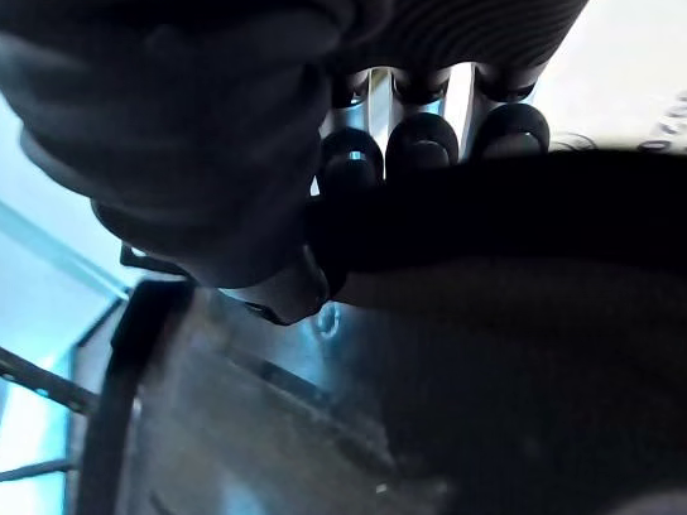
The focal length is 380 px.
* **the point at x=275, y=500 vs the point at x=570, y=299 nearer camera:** The point at x=570, y=299.
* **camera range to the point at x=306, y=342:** 6.2 inches.
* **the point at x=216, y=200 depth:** 2.6 inches.
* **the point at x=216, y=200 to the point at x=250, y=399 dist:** 5.0 inches.
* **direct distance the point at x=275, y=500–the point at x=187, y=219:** 5.3 inches.
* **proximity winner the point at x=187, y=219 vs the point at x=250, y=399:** The point at x=187, y=219.
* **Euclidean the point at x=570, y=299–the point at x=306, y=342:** 3.8 inches.
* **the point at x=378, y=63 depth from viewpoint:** 2.8 inches.
